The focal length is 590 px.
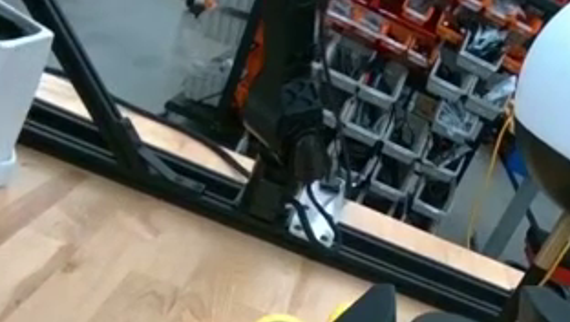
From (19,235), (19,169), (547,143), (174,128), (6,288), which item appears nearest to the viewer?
(547,143)

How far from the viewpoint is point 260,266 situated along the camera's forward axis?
60.4 cm

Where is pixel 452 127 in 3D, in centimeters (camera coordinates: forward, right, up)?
(217.0, 63.4, 12.9)

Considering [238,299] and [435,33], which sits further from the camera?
[435,33]

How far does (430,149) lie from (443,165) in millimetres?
81

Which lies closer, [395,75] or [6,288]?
[6,288]

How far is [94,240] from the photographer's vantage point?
556 mm

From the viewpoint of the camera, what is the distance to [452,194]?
226.0 centimetres

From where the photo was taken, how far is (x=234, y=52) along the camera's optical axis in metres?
2.815

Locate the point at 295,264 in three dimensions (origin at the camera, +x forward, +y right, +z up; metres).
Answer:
(0.628, 0.013, -0.110)

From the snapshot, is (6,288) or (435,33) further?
(435,33)

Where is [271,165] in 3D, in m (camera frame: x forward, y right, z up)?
(0.634, -0.011, -0.006)

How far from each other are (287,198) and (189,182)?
4.21 inches

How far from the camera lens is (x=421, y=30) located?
84.26 inches

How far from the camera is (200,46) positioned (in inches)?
154.61

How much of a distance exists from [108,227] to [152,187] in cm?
8.3

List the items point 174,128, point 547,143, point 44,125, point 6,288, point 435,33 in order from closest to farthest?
point 547,143, point 6,288, point 44,125, point 174,128, point 435,33

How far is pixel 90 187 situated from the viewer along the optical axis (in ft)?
2.079

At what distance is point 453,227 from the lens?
8.723 feet

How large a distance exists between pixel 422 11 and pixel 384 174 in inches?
24.78

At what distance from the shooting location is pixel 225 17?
2.894 meters

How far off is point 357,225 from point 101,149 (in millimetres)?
302

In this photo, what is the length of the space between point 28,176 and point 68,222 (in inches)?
3.06
